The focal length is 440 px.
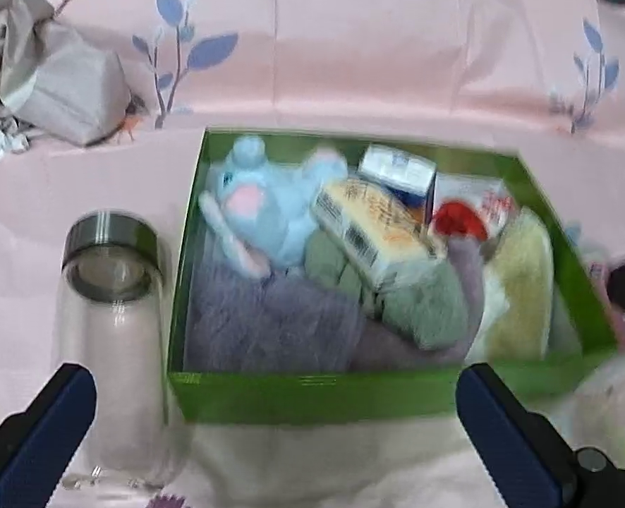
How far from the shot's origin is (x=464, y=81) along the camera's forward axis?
0.52m

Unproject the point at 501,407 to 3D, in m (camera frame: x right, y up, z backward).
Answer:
(0.043, -0.035, -0.088)

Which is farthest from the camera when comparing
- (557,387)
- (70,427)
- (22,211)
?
(22,211)

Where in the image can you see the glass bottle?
(112,319)

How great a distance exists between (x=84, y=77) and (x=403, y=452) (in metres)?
0.41

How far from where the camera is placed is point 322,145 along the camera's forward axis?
0.33 metres

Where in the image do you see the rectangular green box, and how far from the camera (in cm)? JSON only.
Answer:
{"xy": [314, 401], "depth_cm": 21.0}

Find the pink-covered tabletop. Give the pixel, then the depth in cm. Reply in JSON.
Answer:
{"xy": [350, 15], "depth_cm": 44.5}

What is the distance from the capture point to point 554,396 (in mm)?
265

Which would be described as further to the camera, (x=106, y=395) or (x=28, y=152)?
(x=28, y=152)

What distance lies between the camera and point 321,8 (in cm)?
43.4

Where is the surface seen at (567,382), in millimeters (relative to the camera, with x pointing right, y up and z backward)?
(173, -87, -246)

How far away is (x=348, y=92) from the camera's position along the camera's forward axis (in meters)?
0.51

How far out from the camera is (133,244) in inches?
9.69

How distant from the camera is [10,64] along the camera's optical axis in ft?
1.03

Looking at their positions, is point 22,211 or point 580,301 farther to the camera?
point 22,211

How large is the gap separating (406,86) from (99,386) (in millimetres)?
475

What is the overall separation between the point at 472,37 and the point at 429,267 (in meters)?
0.40

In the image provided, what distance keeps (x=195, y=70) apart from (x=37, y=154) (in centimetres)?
20.0

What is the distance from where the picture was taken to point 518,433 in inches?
3.06
